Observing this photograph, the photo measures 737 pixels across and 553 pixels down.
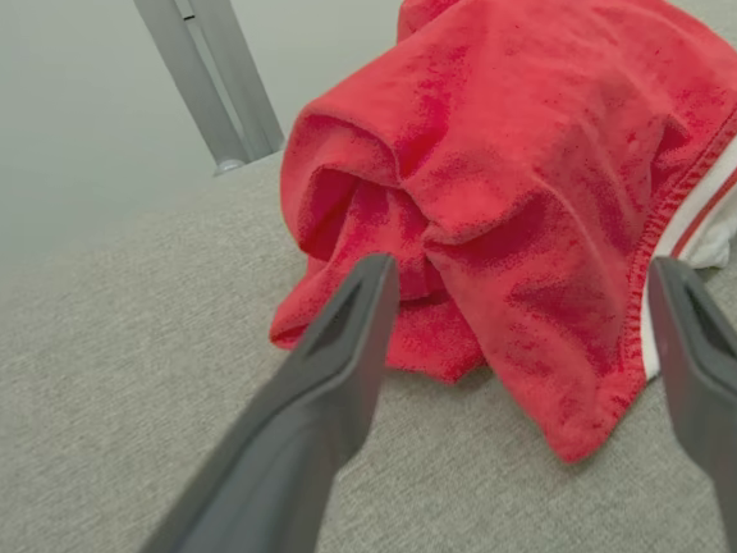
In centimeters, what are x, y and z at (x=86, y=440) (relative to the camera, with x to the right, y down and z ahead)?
(-9.9, 5.9, 25.2)

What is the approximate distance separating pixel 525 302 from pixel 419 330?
1.88 inches

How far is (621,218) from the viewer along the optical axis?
18.5 cm

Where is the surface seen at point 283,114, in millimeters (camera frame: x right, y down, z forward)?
(-93, -182, 726)

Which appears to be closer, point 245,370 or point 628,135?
point 628,135

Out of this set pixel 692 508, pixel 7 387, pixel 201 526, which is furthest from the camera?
pixel 7 387

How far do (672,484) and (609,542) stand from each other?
25 millimetres

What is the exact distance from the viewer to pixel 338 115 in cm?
19.2

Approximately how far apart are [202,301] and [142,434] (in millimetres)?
70

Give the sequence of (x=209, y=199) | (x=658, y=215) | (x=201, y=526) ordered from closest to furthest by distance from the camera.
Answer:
1. (x=201, y=526)
2. (x=658, y=215)
3. (x=209, y=199)

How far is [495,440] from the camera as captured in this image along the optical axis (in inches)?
7.77

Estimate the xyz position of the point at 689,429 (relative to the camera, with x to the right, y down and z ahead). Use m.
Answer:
(0.045, 0.022, 0.084)

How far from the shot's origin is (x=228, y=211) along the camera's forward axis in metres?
0.368

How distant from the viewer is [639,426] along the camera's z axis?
185 mm

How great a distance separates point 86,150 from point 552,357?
2.037ft

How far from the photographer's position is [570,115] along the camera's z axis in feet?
0.555

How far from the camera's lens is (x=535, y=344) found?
0.174 meters

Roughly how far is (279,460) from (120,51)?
65.9 centimetres

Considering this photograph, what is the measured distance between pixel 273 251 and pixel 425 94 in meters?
0.152

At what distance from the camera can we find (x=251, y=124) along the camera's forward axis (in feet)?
2.374

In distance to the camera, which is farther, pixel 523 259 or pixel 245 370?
pixel 245 370

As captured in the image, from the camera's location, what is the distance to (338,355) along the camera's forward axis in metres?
0.086

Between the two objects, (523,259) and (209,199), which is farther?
(209,199)
